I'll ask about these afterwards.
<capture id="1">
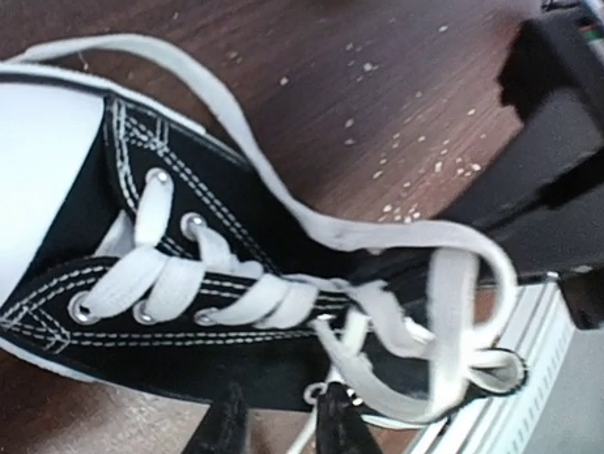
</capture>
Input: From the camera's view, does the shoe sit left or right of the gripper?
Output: left
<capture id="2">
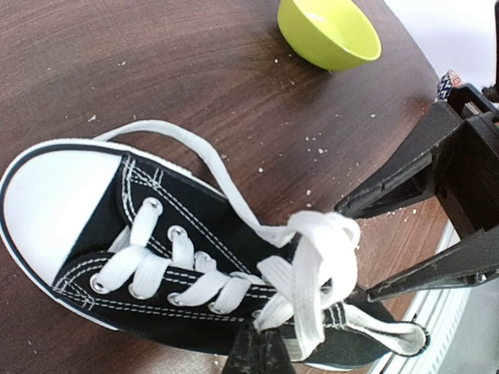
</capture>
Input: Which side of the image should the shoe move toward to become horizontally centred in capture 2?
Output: right
